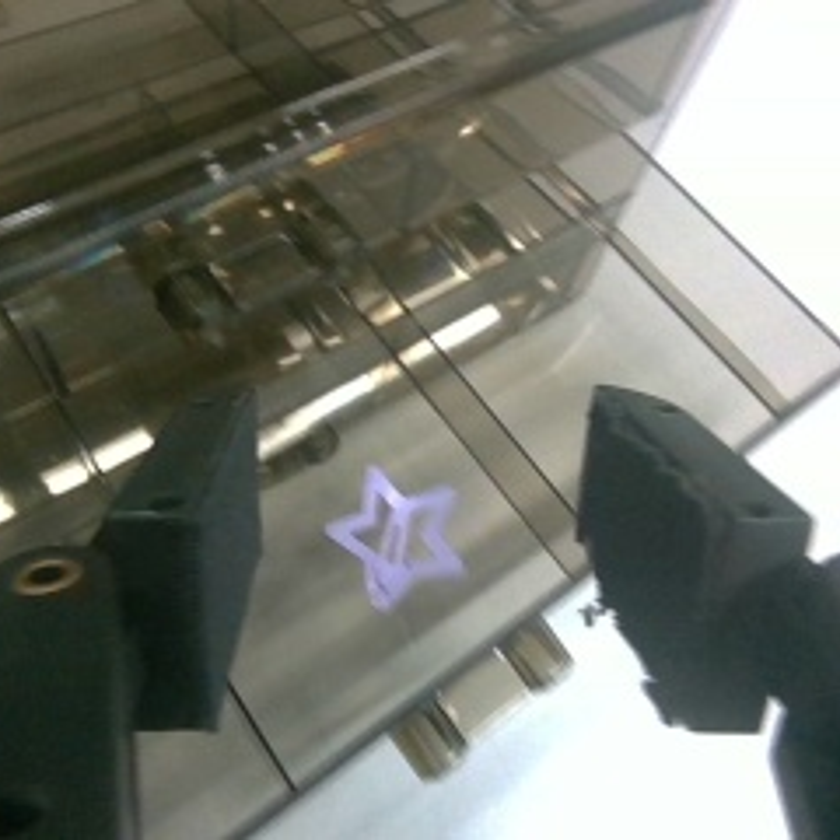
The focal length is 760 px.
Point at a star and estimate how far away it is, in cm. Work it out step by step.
Position in the image: (397, 516)
Edge pixels: (365, 474), (433, 579)
Size in pixels = sqrt((433 - 365)**2 + (579 - 474)**2) = 125 px
Physical size ~ 3.3 cm
Depth = focal length * physical size / size in pixels = 760 * 3.3 / 125 = 20.1 cm
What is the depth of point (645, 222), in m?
0.261
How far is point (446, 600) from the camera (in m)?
0.190
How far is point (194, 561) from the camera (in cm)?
7.7
